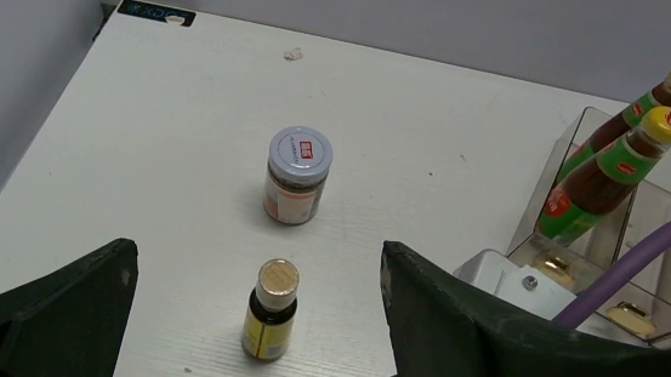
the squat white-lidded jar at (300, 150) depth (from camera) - 45.5 cm
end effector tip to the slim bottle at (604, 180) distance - 42.1 cm
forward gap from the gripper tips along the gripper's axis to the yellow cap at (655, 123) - 21.1 cm
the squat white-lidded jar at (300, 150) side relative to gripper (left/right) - right
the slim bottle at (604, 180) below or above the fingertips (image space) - above
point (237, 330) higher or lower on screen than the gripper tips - lower
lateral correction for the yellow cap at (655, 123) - right by 31.5 cm
